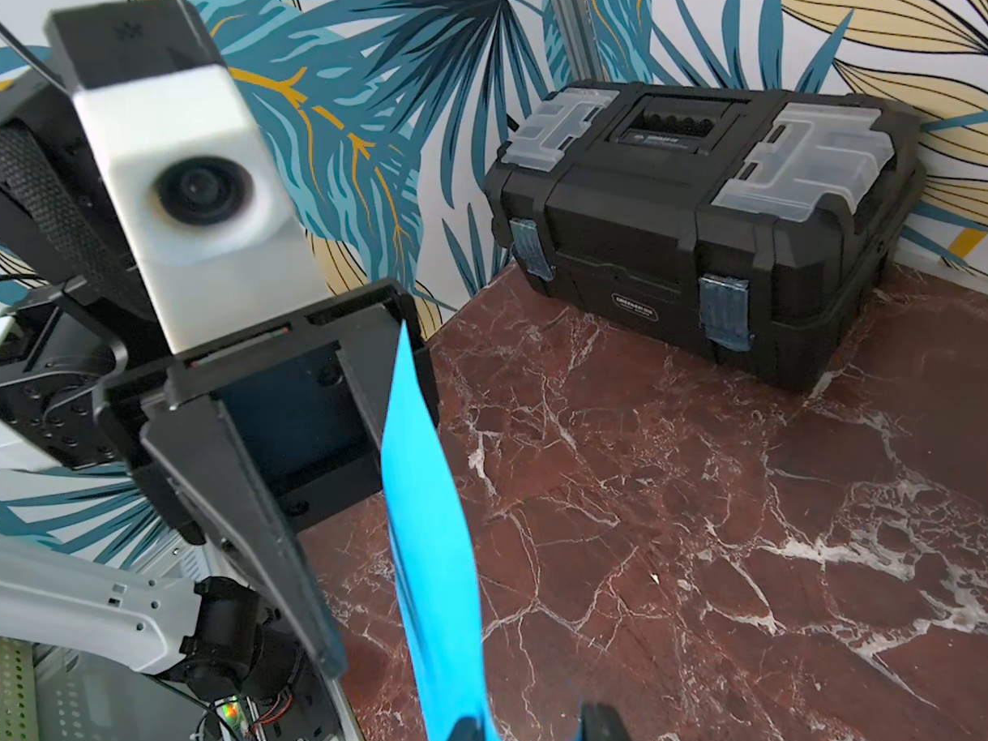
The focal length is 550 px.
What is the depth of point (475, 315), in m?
0.794
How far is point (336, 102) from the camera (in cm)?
64.1
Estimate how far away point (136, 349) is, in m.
0.231
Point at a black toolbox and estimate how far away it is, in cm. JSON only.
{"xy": [694, 220], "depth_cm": 46.9}
